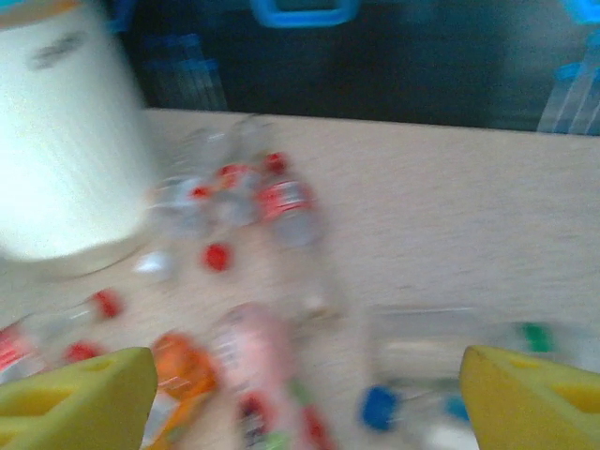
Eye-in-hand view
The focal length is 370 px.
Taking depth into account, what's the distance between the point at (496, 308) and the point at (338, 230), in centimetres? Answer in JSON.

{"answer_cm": 18.0}

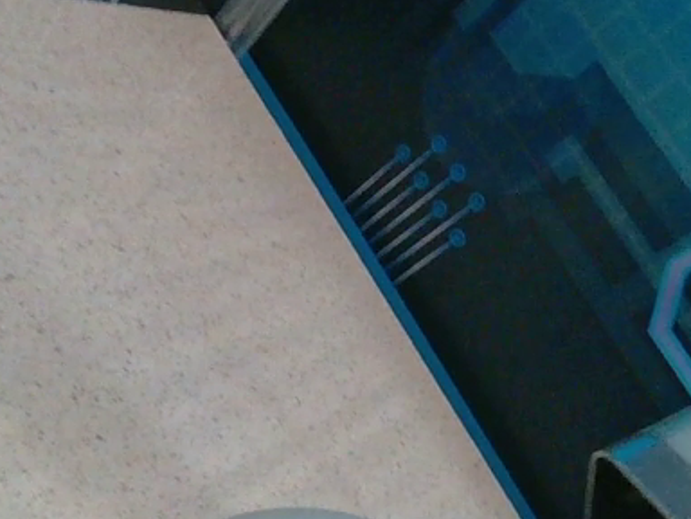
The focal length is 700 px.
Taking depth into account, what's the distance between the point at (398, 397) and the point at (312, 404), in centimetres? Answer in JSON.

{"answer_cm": 12.0}

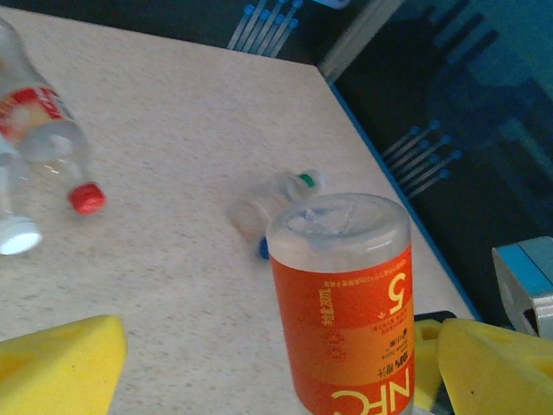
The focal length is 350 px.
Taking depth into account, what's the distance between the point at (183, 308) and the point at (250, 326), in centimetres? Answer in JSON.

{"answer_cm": 8.0}

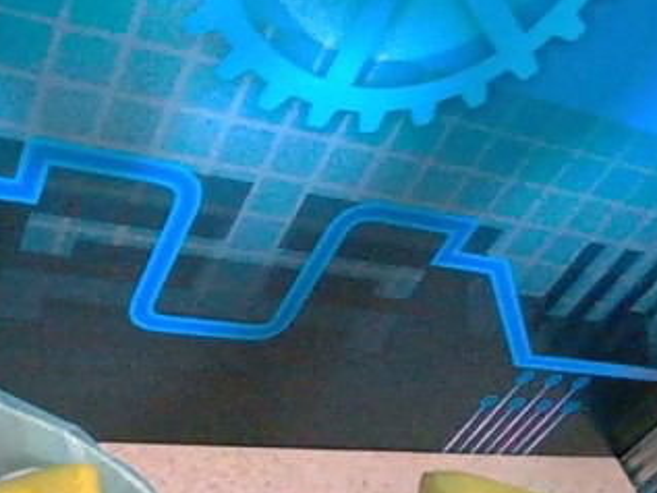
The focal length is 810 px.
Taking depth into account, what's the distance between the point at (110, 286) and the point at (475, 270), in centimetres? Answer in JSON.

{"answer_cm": 28.9}

